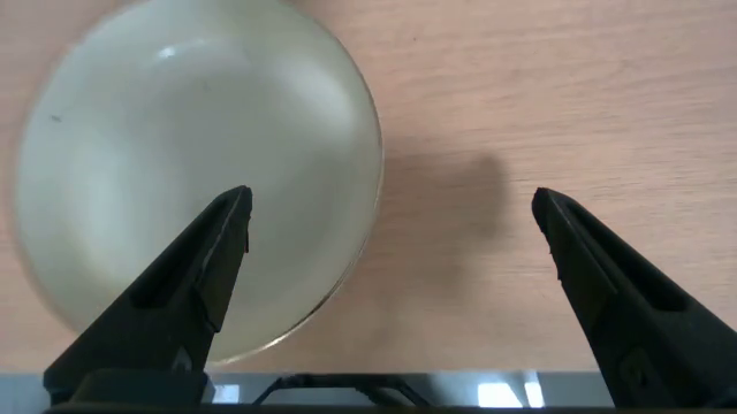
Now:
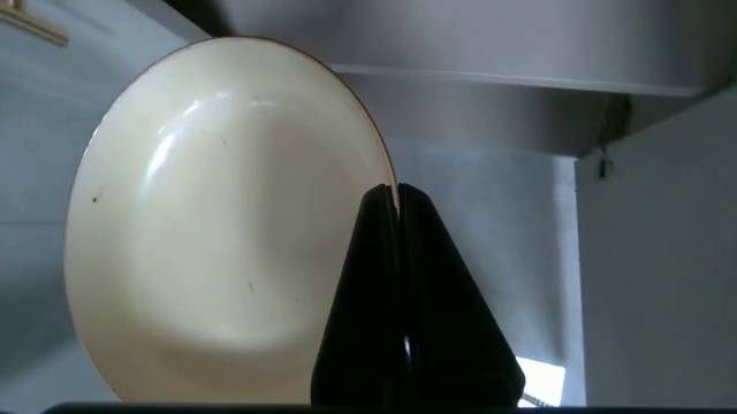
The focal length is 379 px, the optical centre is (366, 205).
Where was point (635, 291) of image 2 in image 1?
hidden
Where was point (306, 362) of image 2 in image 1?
out of view
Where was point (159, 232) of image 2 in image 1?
out of view
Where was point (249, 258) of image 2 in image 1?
out of view
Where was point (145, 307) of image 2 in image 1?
out of view
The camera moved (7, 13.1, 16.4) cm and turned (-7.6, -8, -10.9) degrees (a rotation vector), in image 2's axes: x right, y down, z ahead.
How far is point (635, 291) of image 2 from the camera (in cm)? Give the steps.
In image 1: hidden, so can't triangulate
Estimated depth ≈ 39.0 cm
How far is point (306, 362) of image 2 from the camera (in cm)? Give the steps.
In image 1: out of view, so can't triangulate
Estimated depth ≈ 15.9 cm
